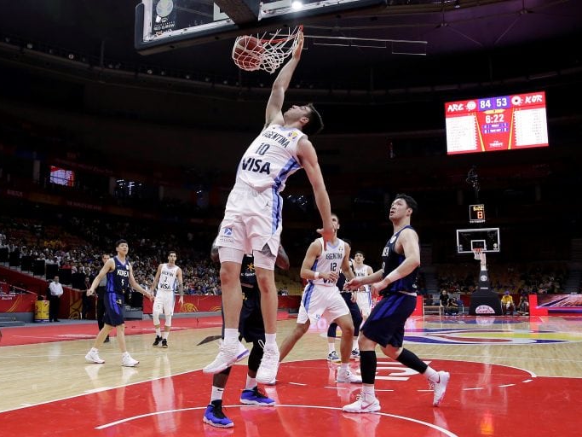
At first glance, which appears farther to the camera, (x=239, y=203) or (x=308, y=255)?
(x=308, y=255)

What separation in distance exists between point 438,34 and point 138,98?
63.8 feet

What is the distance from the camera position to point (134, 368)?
7.58 metres

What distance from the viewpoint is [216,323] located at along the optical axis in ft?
62.2

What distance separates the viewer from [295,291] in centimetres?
3482

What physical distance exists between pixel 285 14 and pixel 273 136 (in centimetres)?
214

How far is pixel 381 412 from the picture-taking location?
436 centimetres

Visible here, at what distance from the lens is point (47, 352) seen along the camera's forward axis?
10.1m

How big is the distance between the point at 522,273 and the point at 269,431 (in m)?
34.4

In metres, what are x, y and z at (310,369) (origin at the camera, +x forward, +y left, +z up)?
(7.07, -0.27, -2.06)

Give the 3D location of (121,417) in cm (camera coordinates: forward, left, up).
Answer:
(417, 135, -158)

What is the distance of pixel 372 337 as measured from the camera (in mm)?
4663

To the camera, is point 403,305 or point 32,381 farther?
point 32,381

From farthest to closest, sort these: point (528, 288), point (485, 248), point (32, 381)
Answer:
point (528, 288) → point (485, 248) → point (32, 381)

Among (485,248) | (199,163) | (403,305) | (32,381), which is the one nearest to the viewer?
(403,305)

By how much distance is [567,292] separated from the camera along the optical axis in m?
31.6

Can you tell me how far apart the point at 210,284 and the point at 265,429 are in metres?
25.4

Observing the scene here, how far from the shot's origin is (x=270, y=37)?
6305 millimetres

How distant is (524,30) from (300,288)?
2030cm

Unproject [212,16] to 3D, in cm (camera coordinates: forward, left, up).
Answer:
(584, 88, 225)

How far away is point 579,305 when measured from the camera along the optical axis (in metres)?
22.6

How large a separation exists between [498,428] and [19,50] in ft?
90.8

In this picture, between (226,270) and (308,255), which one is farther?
(308,255)
